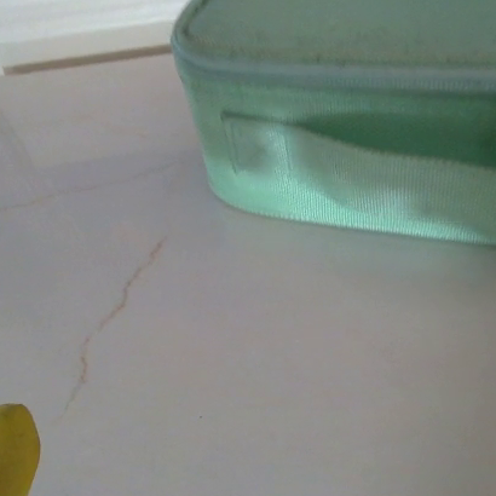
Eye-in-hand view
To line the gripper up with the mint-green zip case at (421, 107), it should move 5.3 cm right and 4.5 cm up.
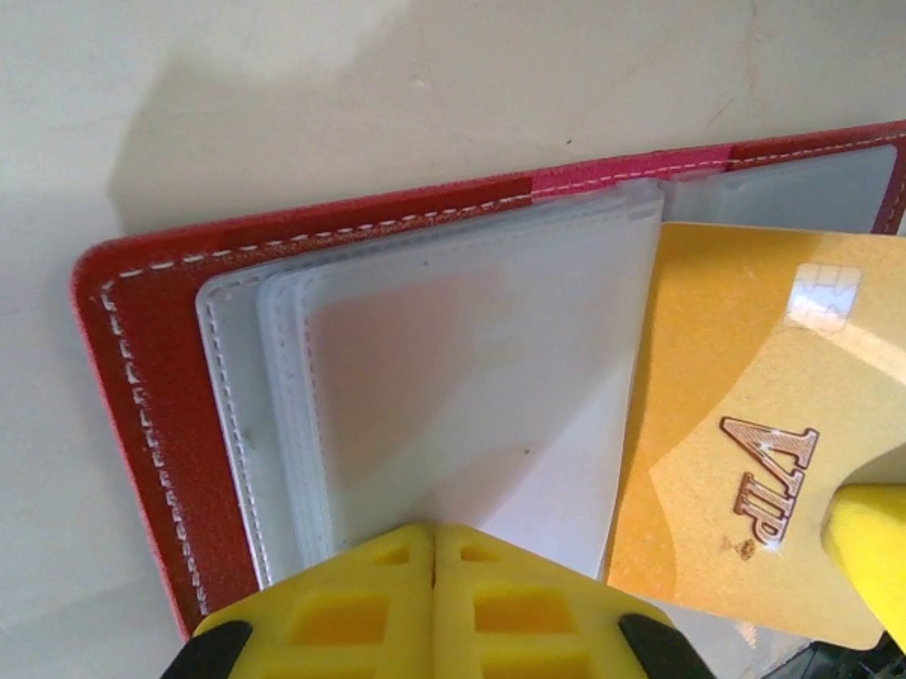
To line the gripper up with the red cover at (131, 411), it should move 3.5 cm left and 3.5 cm up.
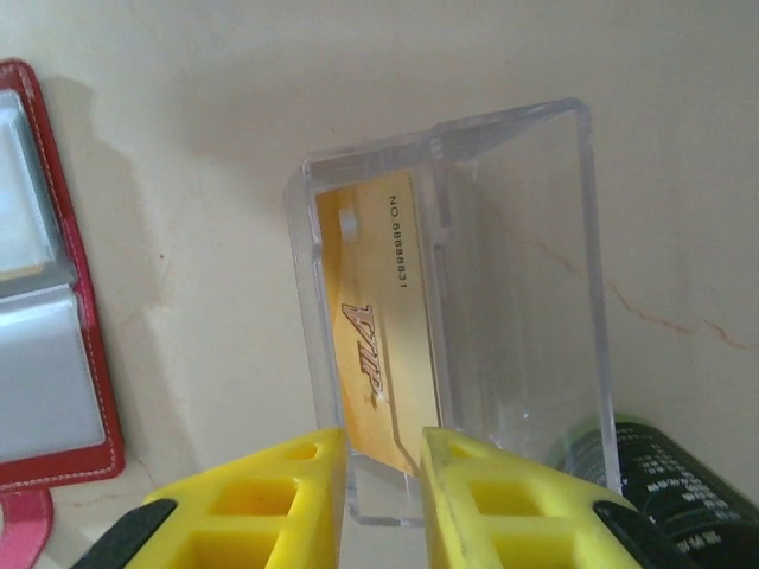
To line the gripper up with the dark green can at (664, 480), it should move 7.3 cm right and 2.8 cm down.
